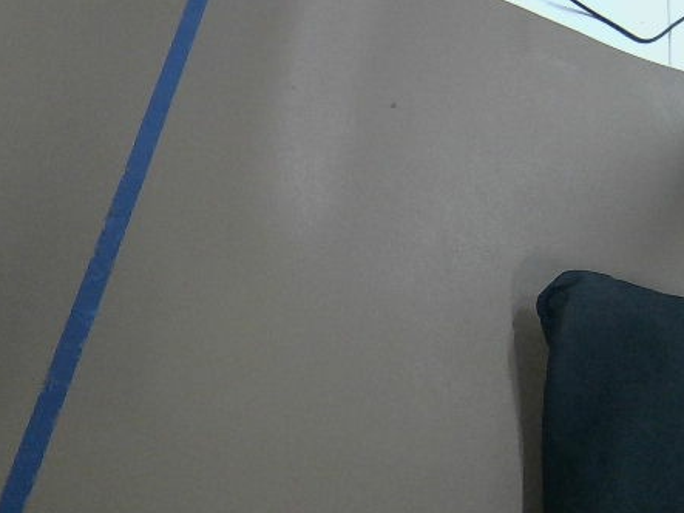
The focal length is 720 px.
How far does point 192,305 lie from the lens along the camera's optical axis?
12.92 inches

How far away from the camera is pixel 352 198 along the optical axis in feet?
1.250

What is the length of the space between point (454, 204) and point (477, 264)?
0.121 ft

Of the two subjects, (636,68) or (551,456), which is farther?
(636,68)

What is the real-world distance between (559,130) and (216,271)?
0.784 feet

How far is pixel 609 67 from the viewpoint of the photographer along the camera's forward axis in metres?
0.489

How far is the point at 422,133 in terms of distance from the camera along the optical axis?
0.414m

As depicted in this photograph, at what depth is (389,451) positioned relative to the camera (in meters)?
0.330

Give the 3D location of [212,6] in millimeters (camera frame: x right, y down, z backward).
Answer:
(-71, -136, -401)

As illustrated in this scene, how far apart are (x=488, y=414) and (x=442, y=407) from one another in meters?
0.026

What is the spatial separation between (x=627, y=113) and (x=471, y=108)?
0.119 m

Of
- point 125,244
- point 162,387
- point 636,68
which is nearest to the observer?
point 162,387

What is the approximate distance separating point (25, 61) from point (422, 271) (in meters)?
0.221

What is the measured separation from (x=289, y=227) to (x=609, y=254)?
0.194m

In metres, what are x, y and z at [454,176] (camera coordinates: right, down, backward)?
(0.064, -0.045, -0.409)

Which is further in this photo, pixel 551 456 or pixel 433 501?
pixel 551 456

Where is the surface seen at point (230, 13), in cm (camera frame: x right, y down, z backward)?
(-6.1, -13.3, -40.3)

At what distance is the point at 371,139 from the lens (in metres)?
0.400

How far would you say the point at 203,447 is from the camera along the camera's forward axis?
0.304 metres

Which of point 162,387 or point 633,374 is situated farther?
point 633,374

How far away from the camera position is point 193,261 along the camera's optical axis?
13.28 inches

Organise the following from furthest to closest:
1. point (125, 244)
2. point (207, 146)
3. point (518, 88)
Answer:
point (518, 88), point (207, 146), point (125, 244)

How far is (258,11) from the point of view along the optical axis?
1.344 feet
